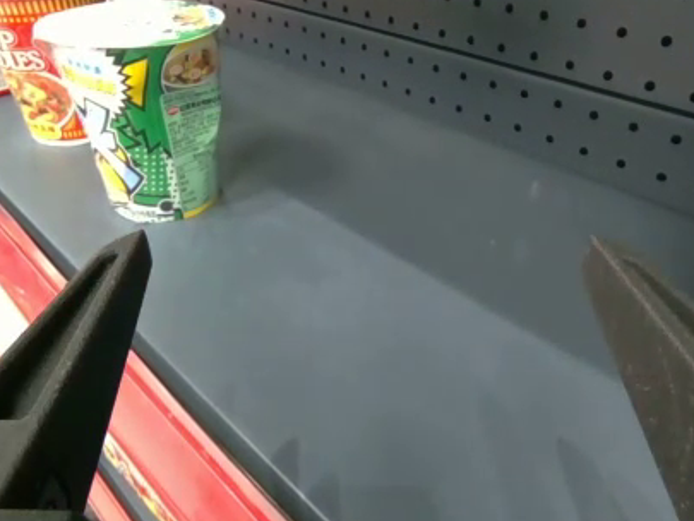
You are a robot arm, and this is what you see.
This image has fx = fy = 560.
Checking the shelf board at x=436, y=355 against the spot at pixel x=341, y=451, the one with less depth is the spot at pixel x=341, y=451.
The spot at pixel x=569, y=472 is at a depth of 20.6 cm.
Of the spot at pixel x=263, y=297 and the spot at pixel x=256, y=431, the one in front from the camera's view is the spot at pixel x=256, y=431.
